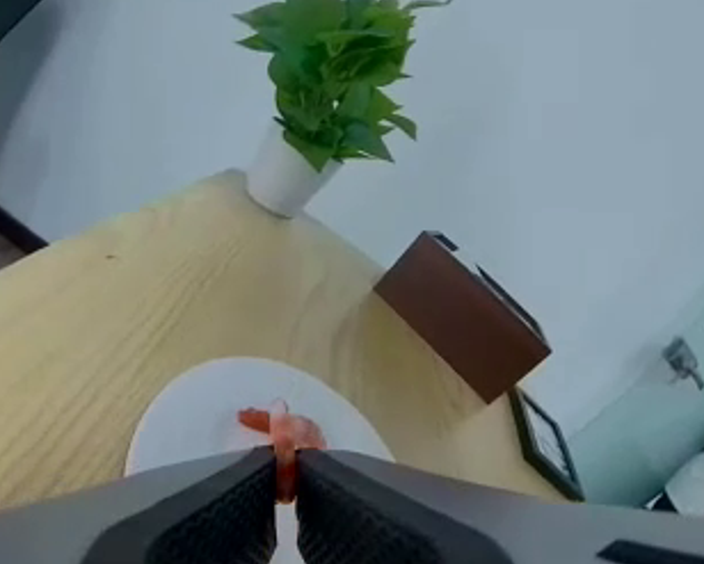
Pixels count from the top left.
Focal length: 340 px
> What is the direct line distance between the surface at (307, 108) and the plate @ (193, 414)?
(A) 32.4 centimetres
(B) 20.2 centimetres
(A) 32.4 centimetres
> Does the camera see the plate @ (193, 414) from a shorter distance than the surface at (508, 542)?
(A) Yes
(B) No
(B) No
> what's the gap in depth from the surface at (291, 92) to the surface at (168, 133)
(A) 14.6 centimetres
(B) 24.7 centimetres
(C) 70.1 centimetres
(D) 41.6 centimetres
(D) 41.6 centimetres
